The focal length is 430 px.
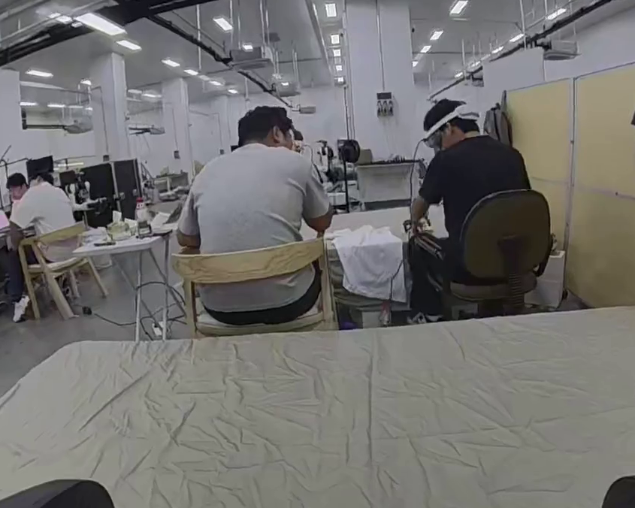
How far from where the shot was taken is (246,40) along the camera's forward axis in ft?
25.355

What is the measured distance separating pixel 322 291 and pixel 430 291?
2.566 ft

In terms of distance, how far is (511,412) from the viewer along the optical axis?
72.6cm

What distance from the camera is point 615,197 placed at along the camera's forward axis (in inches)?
70.42

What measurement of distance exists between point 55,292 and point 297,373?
9.296ft

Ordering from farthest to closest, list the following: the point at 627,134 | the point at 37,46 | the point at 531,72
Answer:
the point at 37,46
the point at 531,72
the point at 627,134

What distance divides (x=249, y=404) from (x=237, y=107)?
313.37 inches

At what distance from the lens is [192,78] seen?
312.79 inches

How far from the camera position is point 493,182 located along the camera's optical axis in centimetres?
165.7

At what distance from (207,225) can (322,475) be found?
0.953m

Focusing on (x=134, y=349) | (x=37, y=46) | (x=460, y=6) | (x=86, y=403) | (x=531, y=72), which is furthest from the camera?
(x=460, y=6)

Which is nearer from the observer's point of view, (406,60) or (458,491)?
(458,491)

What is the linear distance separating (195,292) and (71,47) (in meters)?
7.947

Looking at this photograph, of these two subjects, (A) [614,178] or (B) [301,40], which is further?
(B) [301,40]

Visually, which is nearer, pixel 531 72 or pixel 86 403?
pixel 86 403

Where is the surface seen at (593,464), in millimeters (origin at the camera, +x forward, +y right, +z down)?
(540, 445, 344)

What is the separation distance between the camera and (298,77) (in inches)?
297.89

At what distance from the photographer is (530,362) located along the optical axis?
892 millimetres

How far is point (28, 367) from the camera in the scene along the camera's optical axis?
222.6cm

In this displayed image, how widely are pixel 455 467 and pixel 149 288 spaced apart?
6.152 ft

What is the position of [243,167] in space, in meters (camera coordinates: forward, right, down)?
(1.423, -0.252, -0.294)

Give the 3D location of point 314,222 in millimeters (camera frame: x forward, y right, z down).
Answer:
(1528, -12, -115)

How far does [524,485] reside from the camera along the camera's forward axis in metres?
0.539
